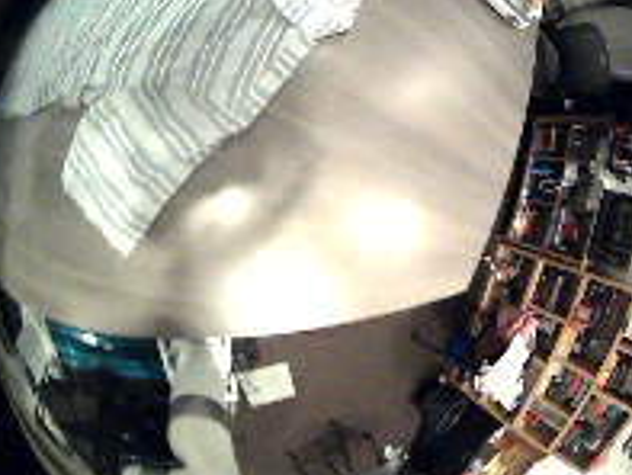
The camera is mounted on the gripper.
(1) From where this photo was taken, how far away is pixel (213, 113)? Reply in plain English.
Solution: The distance between the camera and pixel (213, 113) comes out to 0.27 m.
(2) Estimate the distance between the camera and pixel (508, 229). Reply in plain English.
Solution: The depth of pixel (508, 229) is 1.53 m.
(3) Determine the additional camera distance of pixel (322, 367) over pixel (569, 107). Reply in plain English.
Solution: Compared with pixel (569, 107), pixel (322, 367) is farther from the lens by 0.79 m.
(4) How far off is pixel (290, 383) from whoever took this picture? Reply in plain English.
Solution: The camera depth at pixel (290, 383) is 1.35 m.
(5) camera to pixel (444, 322) distance pls
Reply in plain English.
Solution: Pixel (444, 322) is at a depth of 1.67 m.
(6) the depth at pixel (296, 402)? Reply in plain English.
Solution: Pixel (296, 402) appears at a camera distance of 1.44 m.
